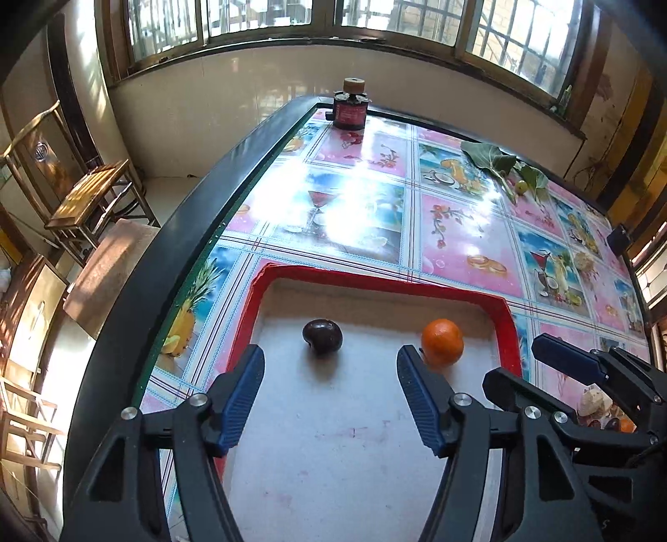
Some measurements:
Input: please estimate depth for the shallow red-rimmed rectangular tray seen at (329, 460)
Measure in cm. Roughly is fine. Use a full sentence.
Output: In this image, the depth of the shallow red-rimmed rectangular tray seen at (329, 460) is roughly 14 cm.
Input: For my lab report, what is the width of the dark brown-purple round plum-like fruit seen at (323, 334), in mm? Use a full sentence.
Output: The dark brown-purple round plum-like fruit seen at (323, 334) has a width of 24 mm.
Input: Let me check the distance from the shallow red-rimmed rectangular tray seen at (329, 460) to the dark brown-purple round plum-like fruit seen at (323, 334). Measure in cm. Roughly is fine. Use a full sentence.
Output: Between the shallow red-rimmed rectangular tray seen at (329, 460) and the dark brown-purple round plum-like fruit seen at (323, 334), the distance is 8 cm.
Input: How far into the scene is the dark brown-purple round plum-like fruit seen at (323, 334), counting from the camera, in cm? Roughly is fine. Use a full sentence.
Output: In this image, the depth of the dark brown-purple round plum-like fruit seen at (323, 334) is roughly 16 cm.
